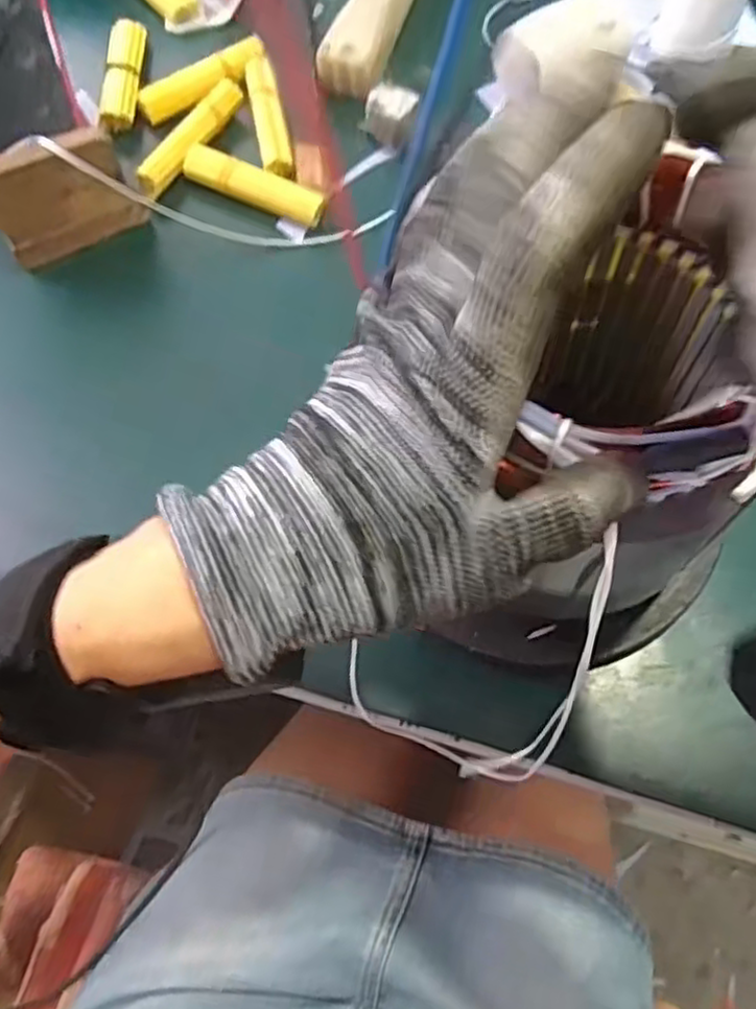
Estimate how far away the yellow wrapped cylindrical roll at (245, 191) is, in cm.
48.4
